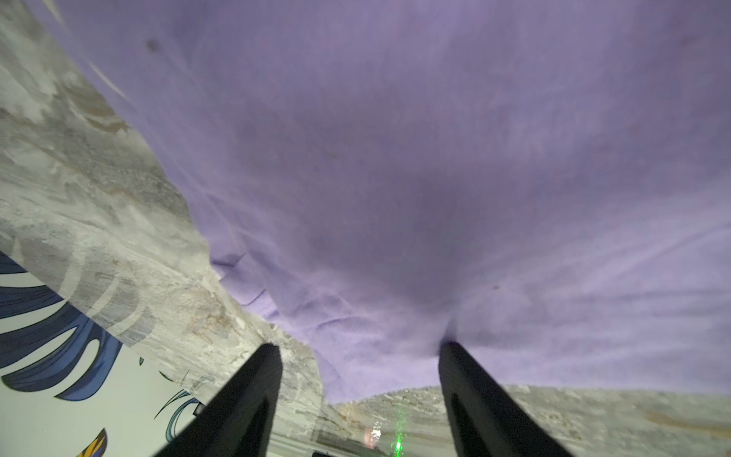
Query: What's the distance from my viewpoint to pixel column 127, row 329? Give it in meters. Number only.
Result: 0.235
Query: Check: pixel column 142, row 79 nearer than 0.18 metres to camera? (Y/N)
Result: Y.
Query: How much distance lies between pixel column 142, row 79 and pixel column 244, row 357, point to point? Give it in meters. Number only.
Result: 0.182
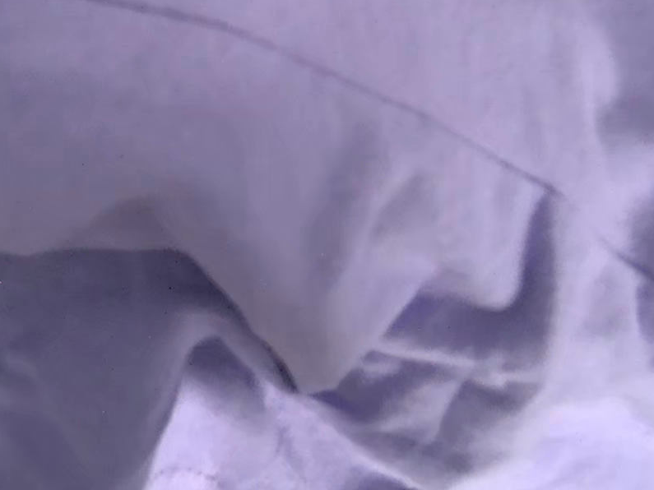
Query: What's the distance from my viewpoint to pixel column 485, row 172? Give it in meters. Number only.
Result: 0.095
Query: Check: pixel column 608, row 187 nearer than 0.06 metres to camera? (Y/N)
Result: N.
Query: How much distance lies between pixel column 608, row 187 and pixel column 442, row 90, point to point? Give it in meters. Number only.
Result: 0.034
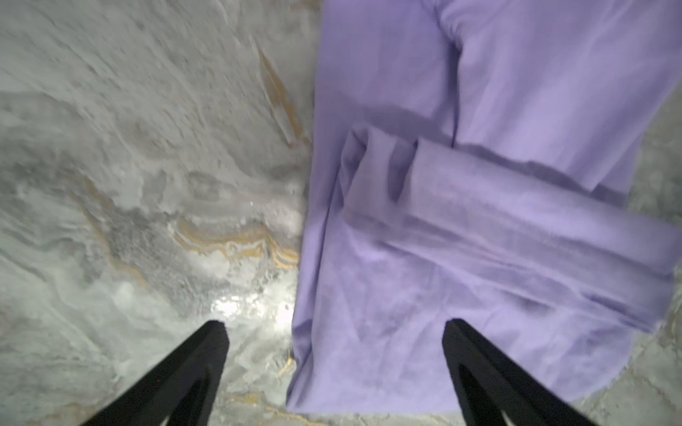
Query: What's the distance from my viewpoint to pixel column 537, row 316? Give it in meters. Number only.
Result: 0.146
Query: Check: pixel column 312, row 210 nearer than 0.07 metres to camera? (Y/N)
Result: N.
Query: How much distance lies between pixel column 312, row 210 and pixel column 585, row 158, point to point? Give it in meters. Number only.
Result: 0.164
